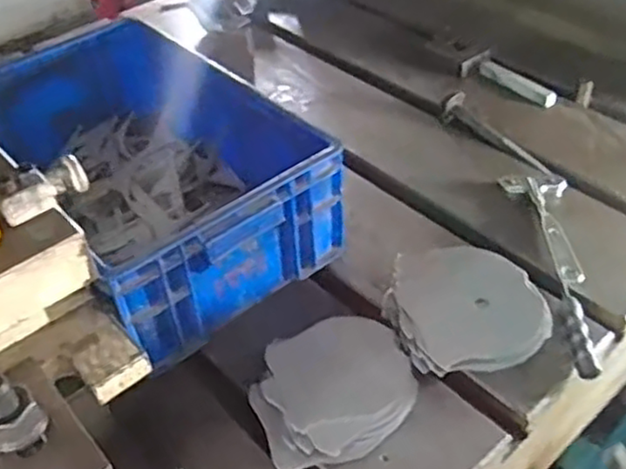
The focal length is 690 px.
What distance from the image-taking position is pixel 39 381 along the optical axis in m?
0.60

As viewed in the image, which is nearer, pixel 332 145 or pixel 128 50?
pixel 332 145

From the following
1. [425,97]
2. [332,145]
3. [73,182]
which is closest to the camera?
[73,182]

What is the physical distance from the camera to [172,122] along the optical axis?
1031 mm

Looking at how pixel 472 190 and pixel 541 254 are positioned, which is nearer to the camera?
pixel 541 254

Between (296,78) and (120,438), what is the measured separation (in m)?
0.77

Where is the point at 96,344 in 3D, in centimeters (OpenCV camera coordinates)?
(-21.3, 10.9, 67.7)

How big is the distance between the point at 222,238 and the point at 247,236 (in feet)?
0.12

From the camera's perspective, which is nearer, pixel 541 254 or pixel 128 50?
pixel 541 254

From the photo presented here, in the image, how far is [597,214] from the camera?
3.305 feet

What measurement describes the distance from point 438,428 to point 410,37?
976mm

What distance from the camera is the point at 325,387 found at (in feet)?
2.43

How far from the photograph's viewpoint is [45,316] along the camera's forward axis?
68.7 centimetres

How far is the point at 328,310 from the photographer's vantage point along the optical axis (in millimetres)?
880

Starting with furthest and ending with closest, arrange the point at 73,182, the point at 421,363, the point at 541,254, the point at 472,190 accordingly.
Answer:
the point at 472,190 > the point at 541,254 > the point at 421,363 > the point at 73,182

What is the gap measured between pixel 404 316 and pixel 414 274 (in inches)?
2.48

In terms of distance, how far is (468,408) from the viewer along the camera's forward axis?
75.7 centimetres

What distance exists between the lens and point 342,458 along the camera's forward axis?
0.70 metres

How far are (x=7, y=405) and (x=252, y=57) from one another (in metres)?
0.93

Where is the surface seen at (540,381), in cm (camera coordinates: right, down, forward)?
(25.2, 16.2, 76.0)

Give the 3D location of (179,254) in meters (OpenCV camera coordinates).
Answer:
(-0.140, 0.021, 0.719)

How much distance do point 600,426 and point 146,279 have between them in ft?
5.29

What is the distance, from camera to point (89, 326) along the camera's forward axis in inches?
27.57
